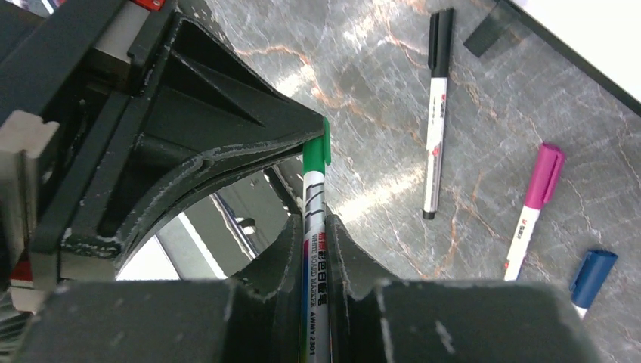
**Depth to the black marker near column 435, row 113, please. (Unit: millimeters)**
approx. 215 mm

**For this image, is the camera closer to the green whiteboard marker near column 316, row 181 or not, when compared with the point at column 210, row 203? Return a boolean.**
true

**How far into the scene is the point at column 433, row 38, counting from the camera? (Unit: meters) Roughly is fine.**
approx. 0.20 m

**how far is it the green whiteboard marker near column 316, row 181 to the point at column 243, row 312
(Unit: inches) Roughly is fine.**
approx. 5 in

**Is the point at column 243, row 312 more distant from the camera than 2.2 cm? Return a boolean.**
true

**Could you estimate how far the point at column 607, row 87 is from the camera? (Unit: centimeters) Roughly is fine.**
approx. 17 cm

